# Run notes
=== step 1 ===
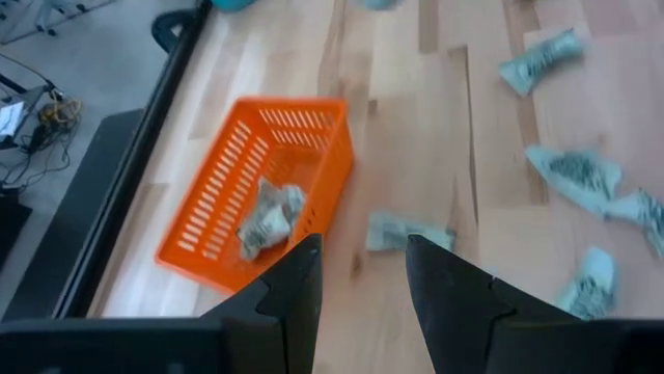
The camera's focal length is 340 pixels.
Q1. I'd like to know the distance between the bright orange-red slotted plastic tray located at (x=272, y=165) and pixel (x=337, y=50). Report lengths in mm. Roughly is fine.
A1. 145 millimetres

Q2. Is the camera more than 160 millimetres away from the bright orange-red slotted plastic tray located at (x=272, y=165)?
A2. Yes

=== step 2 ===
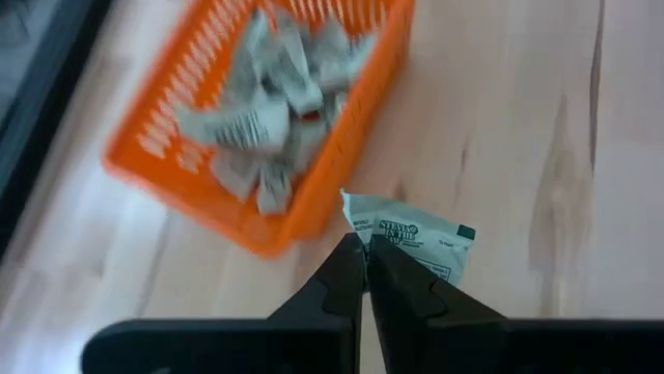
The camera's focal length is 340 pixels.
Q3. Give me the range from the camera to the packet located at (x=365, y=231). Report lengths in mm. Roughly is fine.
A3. 106 millimetres

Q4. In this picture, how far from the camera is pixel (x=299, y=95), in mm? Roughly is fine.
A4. 177 millimetres

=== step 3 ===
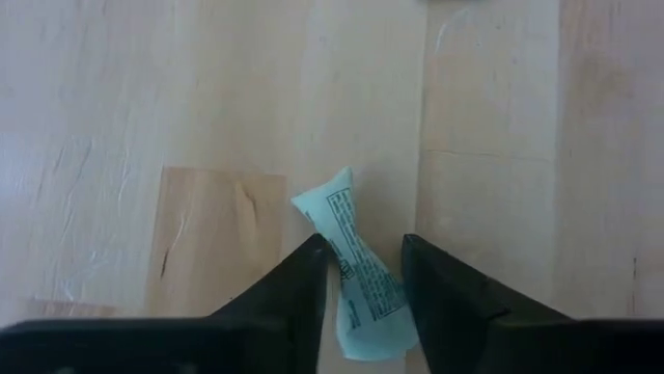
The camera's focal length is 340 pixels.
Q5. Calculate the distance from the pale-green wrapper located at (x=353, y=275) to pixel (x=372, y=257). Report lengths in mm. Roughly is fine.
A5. 8 millimetres

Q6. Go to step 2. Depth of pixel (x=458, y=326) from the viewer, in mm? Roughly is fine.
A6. 46 millimetres

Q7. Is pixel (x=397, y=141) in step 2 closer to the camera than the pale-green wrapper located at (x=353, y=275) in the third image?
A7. No

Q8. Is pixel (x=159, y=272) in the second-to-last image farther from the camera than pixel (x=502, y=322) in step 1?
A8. Yes

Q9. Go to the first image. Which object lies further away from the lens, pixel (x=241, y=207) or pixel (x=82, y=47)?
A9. Pixel (x=82, y=47)

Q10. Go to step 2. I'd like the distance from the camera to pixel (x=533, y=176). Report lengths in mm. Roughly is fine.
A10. 157 millimetres

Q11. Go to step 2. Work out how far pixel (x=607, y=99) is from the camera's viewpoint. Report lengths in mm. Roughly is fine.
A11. 157 millimetres

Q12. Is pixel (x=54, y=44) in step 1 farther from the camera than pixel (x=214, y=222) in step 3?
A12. Yes

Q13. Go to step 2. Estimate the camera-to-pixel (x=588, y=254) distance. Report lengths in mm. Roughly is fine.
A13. 142 millimetres

